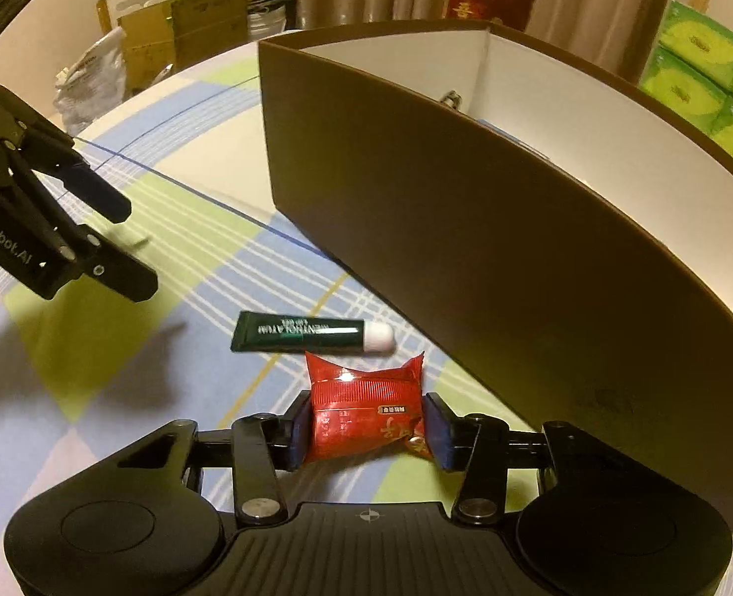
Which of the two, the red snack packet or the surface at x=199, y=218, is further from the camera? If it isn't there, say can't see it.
That's the surface at x=199, y=218.
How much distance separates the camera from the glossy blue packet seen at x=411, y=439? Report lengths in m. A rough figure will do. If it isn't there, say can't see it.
can't see it
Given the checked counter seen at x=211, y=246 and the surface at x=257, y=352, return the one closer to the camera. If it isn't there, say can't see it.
The surface at x=257, y=352 is the nearer one.
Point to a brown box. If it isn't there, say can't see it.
x=493, y=237
